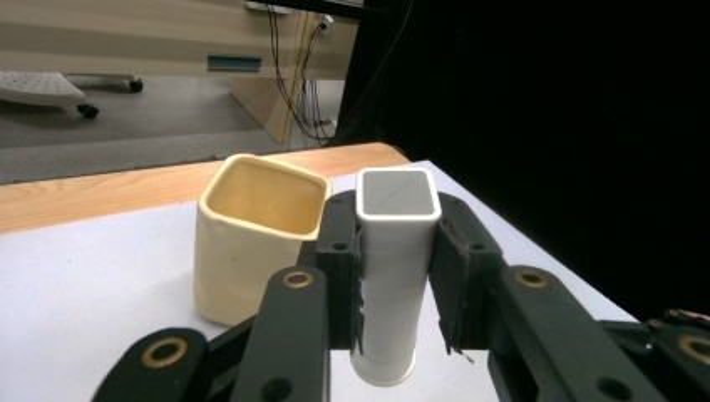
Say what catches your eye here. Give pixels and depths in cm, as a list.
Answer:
- tube [394,268]: 9.7 cm

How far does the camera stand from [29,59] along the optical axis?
1018 mm

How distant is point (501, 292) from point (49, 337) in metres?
0.290

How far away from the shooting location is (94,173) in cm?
122.2

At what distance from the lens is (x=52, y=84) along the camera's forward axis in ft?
4.478

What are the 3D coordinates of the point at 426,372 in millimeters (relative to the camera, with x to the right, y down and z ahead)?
(59, 141, 294)

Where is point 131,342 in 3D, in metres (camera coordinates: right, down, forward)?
(-0.152, 0.098, 0.247)

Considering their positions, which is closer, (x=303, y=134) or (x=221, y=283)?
(x=221, y=283)

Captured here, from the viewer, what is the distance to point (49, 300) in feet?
0.831

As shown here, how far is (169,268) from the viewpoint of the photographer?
30.2 cm

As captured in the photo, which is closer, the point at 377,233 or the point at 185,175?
the point at 377,233

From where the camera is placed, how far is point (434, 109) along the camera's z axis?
4.477ft

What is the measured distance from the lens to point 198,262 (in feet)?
0.776

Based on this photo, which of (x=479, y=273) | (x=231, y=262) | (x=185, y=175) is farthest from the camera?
(x=185, y=175)

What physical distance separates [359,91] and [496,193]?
0.654m

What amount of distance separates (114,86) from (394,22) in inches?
53.65

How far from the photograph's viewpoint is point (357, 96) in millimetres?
1450

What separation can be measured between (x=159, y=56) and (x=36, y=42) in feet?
1.012
